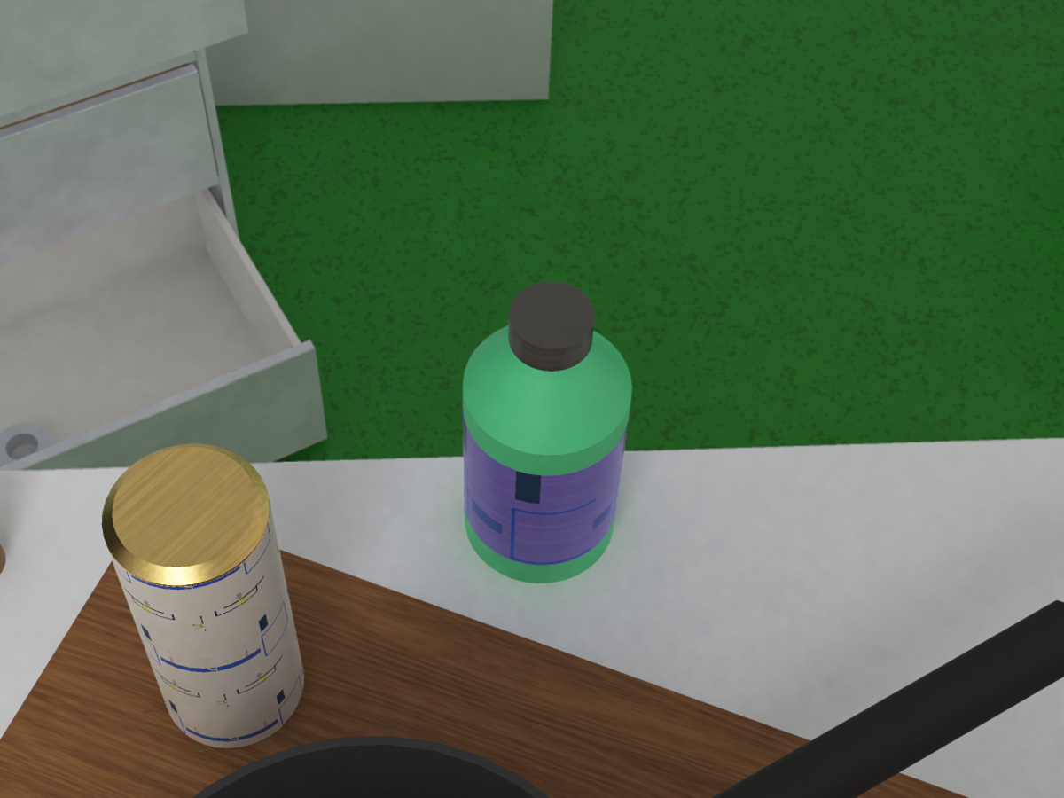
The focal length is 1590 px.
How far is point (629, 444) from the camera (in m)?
1.64
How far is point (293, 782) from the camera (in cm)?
51.1
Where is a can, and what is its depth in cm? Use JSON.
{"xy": [207, 591], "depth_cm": 49.8}
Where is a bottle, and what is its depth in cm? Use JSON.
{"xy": [543, 438], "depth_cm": 56.5}
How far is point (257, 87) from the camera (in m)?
1.89
